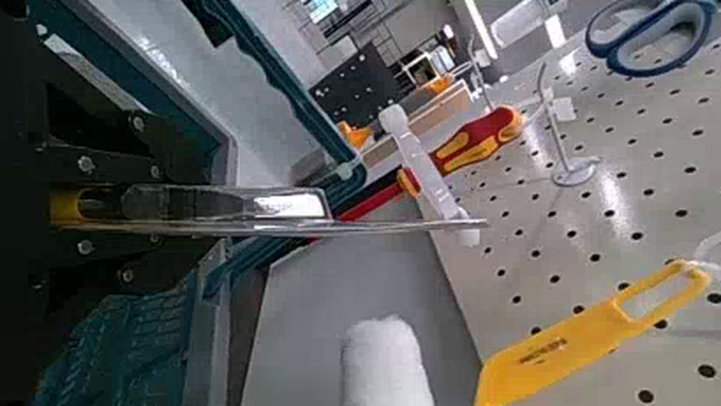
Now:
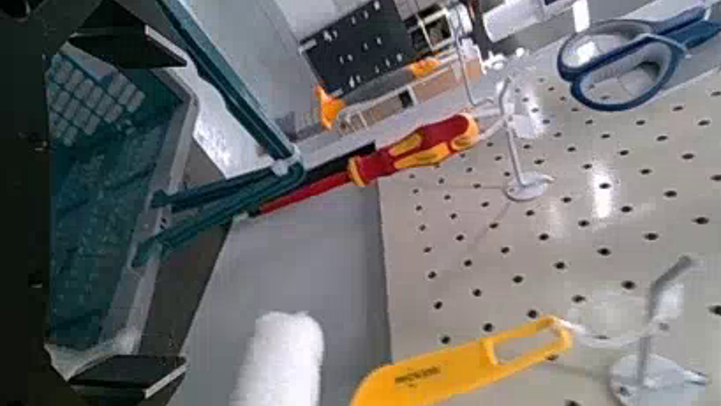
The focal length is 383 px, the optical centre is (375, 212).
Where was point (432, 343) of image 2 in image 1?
[521, 336]
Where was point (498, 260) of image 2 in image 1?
[567, 244]
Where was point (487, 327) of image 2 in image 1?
[577, 309]
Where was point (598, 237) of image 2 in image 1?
[669, 202]
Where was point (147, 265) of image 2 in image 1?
[219, 294]
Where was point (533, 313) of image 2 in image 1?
[624, 285]
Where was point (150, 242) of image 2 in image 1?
[219, 272]
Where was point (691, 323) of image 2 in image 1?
out of view
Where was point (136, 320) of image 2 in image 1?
[220, 350]
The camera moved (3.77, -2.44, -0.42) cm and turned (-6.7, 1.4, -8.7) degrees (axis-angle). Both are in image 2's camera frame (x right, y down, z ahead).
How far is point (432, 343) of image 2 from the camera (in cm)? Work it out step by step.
Match in image 1: (521, 336)
Lens distortion: small
Corrected for the turn = (521, 336) rotated by (6.7, -1.4, 8.7) degrees = (490, 306)
Disparity in x = 490 - 432 = 58 px
Pixels from centre = 490 - 375 = 115 px
Depth = (focal length · move right - pixels from centre · move ahead) / disparity = (383 · 3.77 - 115 · (-0.42)) / 58 = (1443.91 - (-48.3)) / 58 = 1492.21 / 58 = 25.7 cm
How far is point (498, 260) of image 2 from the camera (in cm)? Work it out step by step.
Match in image 1: (567, 244)
Lens distortion: small
Corrected for the turn = (567, 244) rotated by (6.7, -1.4, 8.7) degrees = (551, 227)
Disparity in x = 551 - 498 = 53 px
Pixels from centre = 551 - 375 = 176 px
Depth = (focal length · move right - pixels from centre · move ahead) / disparity = (383 · 3.77 - 176 · (-0.42)) / 53 = (1443.91 - (-73.92)) / 53 = 1517.83 / 53 = 28.6 cm
